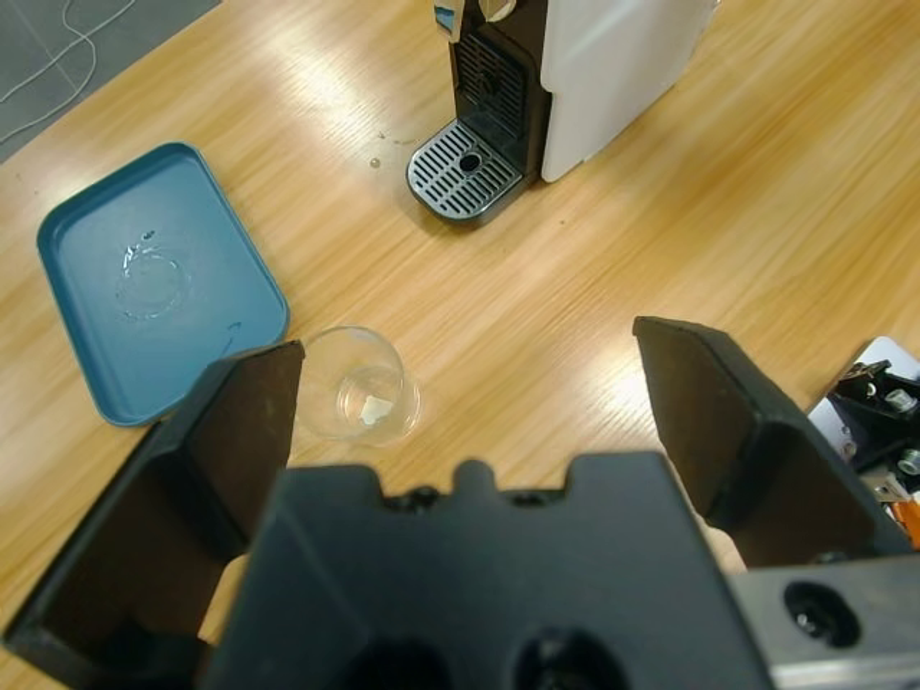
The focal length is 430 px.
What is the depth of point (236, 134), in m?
0.408
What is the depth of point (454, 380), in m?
0.341
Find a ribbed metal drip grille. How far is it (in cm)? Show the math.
Location: (454, 193)
Opposite edges: (429, 204), (488, 145)
Apparent size = sqrt((488 - 429)**2 + (204 - 145)**2) = 83 px
Real size ~ 7.3 cm
Distance from the camera = focal length * real size / apparent size = 430 * 7.3 / 83 = 37.8 cm
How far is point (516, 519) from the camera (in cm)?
5.1
